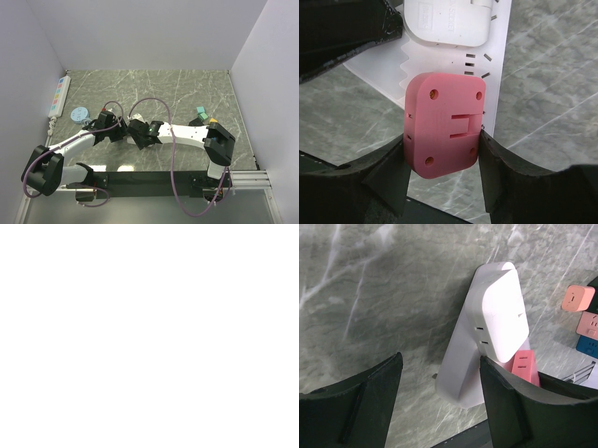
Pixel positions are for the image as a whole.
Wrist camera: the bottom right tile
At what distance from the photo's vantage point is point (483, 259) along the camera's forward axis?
0.180 metres

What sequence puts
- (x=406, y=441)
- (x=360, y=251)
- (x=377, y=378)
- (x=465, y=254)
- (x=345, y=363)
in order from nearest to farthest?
(x=377, y=378), (x=360, y=251), (x=345, y=363), (x=465, y=254), (x=406, y=441)

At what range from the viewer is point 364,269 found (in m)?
0.125

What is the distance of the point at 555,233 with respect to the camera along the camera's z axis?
0.228 m

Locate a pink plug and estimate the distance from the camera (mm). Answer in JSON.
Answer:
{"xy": [525, 364], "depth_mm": 165}

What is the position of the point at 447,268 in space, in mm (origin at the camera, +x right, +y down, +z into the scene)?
(0, -61, 162)

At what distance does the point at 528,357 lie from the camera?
170 mm

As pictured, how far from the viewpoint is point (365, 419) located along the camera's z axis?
86 millimetres

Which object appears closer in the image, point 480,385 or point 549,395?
point 549,395

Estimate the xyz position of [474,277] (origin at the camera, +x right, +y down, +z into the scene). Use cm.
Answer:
(2.5, -5.5, 17.0)

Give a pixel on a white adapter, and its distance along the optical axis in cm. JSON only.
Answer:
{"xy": [502, 320], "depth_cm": 13.2}

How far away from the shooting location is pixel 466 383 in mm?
146

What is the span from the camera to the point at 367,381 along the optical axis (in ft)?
0.291

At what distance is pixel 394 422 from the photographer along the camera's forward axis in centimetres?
20.1

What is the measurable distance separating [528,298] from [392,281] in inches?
7.47

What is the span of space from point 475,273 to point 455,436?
0.817 feet

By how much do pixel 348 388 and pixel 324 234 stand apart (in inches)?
3.64

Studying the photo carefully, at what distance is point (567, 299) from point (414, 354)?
0.919 feet

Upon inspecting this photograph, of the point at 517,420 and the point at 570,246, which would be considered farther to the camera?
the point at 570,246

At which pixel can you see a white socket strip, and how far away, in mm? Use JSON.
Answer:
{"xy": [462, 364], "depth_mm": 146}
